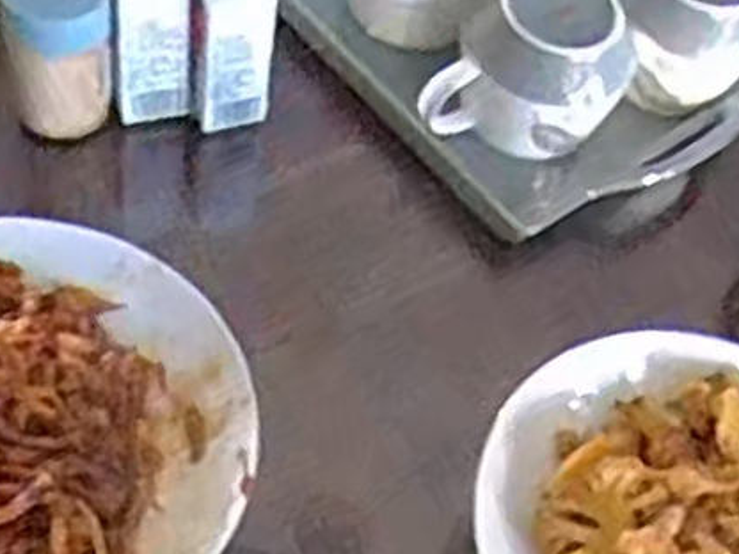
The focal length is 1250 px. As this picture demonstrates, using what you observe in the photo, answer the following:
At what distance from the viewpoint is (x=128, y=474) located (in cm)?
52.7

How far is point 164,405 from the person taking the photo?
545mm

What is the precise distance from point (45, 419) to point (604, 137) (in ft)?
1.125

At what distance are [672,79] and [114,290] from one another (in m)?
0.317

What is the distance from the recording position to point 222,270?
0.700 metres

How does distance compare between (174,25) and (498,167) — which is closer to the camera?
(174,25)

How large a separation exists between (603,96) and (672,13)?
2.56 inches

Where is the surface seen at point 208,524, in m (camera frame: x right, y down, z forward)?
(-0.065, 0.101, 0.506)

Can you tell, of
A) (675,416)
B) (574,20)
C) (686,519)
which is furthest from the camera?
(574,20)

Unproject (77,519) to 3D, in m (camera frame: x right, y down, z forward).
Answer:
(-0.109, 0.091, 0.468)

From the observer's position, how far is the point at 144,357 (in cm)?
55.1

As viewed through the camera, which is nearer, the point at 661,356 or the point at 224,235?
the point at 661,356

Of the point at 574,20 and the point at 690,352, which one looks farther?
the point at 574,20

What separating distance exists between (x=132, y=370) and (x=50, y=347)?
0.121 feet

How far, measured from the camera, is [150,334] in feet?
1.821

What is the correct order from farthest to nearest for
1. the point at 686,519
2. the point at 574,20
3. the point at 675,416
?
the point at 574,20 > the point at 675,416 > the point at 686,519

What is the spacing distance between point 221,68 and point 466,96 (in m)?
0.131

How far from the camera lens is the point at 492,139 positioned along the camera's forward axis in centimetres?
65.0

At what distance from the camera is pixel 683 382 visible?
0.566 meters

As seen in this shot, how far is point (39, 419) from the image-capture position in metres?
0.494

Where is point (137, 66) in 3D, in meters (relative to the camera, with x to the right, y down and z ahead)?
(-0.112, -0.101, 0.617)

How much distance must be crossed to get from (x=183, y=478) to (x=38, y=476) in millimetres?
69

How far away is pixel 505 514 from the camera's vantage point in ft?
1.704
